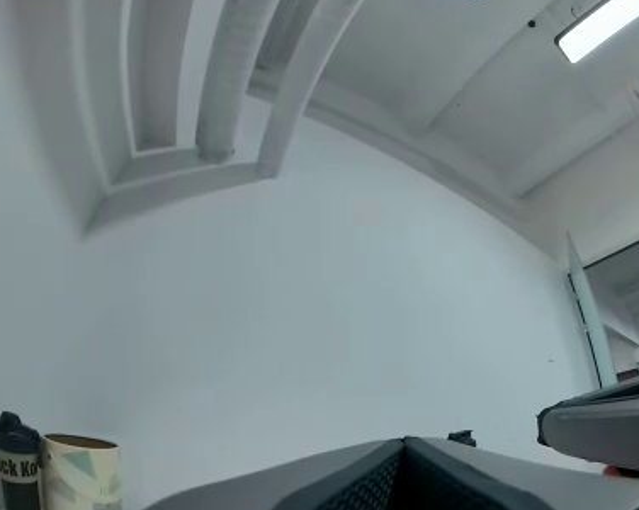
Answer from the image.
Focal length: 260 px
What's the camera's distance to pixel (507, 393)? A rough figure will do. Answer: 0.9 meters
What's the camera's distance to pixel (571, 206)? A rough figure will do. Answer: 1.8 meters
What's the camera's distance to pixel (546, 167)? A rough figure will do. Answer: 2.0 meters
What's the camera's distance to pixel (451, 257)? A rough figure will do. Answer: 1.2 meters
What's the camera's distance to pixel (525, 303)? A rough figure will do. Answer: 1.3 meters
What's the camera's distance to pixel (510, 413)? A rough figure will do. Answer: 0.8 meters
